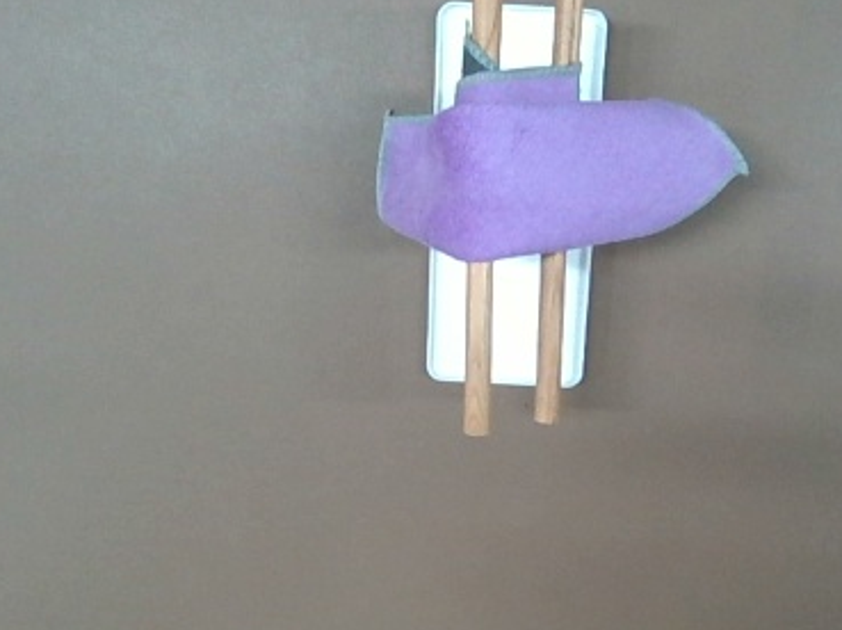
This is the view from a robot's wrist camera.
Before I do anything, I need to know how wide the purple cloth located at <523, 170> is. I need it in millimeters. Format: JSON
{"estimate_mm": 91}
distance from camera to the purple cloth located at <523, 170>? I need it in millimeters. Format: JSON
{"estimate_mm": 442}
